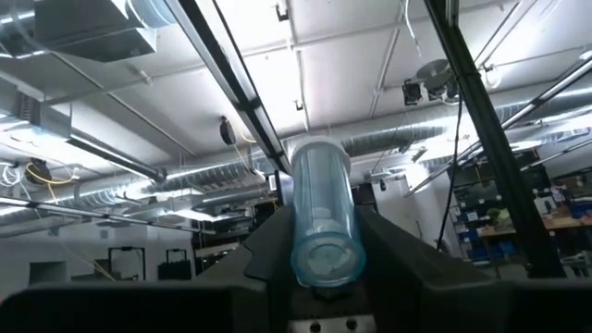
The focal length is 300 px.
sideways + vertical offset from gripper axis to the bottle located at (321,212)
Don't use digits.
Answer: left by zero centimetres, up by one centimetre
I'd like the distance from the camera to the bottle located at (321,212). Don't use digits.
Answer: nine centimetres
